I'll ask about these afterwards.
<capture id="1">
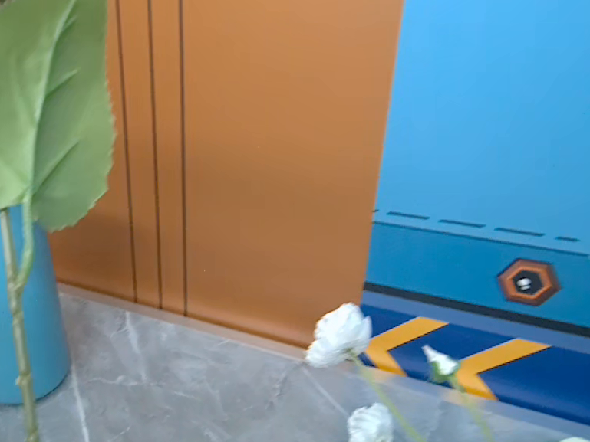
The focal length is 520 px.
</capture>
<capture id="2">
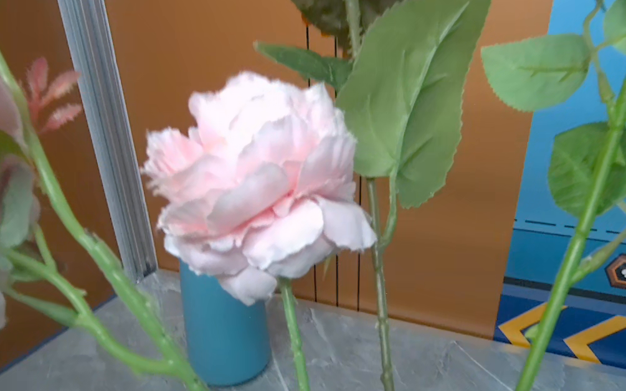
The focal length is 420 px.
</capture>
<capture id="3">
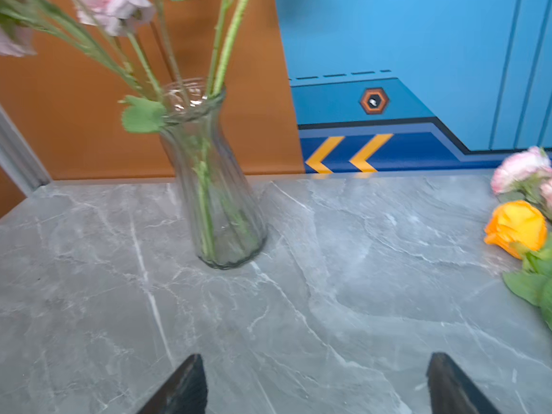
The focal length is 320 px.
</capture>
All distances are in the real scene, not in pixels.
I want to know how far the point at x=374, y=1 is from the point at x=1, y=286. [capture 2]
approx. 188mm
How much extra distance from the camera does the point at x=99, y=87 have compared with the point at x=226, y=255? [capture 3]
approx. 178mm
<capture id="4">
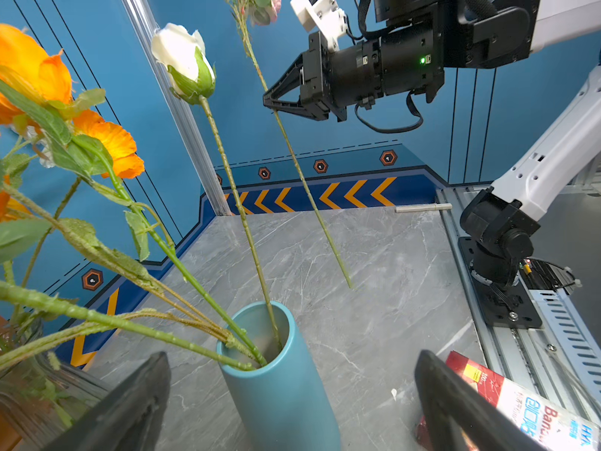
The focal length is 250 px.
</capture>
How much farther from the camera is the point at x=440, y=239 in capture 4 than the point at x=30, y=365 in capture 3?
153mm
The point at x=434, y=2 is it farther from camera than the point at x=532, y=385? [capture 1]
no
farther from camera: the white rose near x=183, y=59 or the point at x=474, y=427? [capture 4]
the white rose near x=183, y=59
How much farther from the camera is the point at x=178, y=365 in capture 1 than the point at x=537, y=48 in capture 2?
351mm
